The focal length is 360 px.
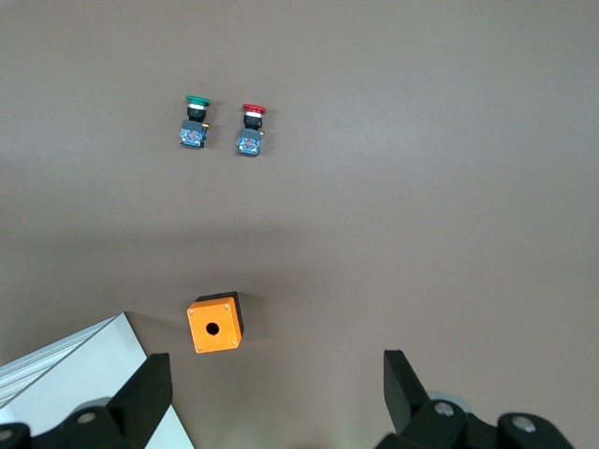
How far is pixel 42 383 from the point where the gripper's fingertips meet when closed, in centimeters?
42.4

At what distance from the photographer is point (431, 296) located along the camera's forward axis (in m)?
0.641

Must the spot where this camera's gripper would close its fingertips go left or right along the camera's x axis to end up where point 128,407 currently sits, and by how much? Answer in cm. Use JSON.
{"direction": "left", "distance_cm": 4.4}

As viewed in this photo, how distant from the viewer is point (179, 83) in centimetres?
59.5

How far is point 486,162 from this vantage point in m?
0.605

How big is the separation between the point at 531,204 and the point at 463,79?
0.788 ft

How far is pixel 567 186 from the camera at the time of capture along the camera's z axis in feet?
1.997

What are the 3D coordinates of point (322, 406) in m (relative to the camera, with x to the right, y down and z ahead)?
(0.039, 0.339, 0.677)

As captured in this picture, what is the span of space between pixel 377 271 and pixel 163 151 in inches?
16.66

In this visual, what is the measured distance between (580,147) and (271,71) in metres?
0.529

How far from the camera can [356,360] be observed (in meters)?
0.662

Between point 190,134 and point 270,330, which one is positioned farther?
point 270,330

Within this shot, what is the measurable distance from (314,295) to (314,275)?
0.036 m

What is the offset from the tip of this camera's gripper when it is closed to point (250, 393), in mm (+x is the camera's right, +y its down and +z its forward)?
(-85, 254, 512)

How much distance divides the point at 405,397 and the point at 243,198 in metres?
0.533

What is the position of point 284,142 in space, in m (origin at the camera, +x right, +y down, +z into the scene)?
(-0.029, -0.140, 0.607)

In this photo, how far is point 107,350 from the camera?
567 millimetres

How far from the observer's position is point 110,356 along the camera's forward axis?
57.0cm

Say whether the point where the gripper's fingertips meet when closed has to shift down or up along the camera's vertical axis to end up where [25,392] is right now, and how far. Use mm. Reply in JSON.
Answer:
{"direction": "down", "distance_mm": 130}

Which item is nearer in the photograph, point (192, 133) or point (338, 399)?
point (192, 133)

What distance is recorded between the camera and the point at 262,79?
59.2cm

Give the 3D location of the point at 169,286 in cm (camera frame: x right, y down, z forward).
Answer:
(-23.6, 10.9, 64.7)

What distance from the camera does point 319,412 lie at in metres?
0.679

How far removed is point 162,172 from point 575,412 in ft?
2.845
